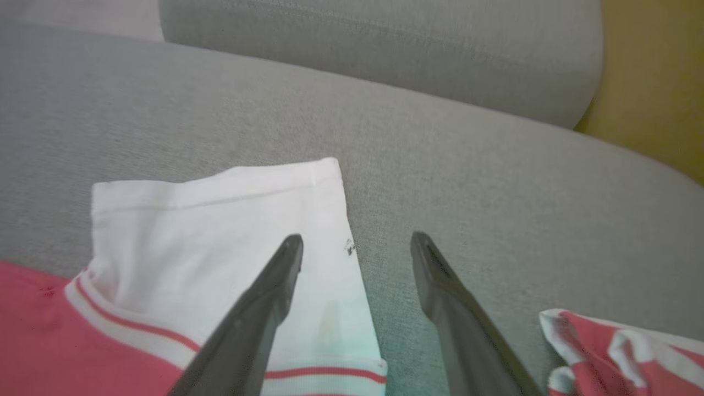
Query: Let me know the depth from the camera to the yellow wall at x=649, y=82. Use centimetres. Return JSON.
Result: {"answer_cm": 27.4}
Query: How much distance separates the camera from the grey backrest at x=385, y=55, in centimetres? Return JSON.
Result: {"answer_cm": 27.9}
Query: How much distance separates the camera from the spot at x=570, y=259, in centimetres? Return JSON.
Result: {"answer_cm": 15.5}
